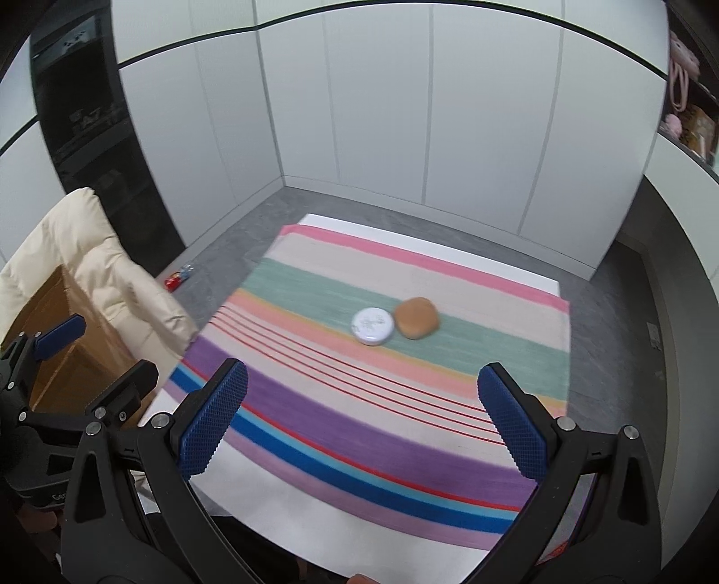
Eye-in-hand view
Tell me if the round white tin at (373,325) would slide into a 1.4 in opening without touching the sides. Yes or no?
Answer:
No
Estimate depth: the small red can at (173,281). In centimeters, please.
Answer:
108.2
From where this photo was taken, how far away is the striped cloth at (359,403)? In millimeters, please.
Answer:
323
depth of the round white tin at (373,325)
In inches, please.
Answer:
15.0
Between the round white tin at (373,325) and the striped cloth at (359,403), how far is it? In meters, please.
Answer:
0.110
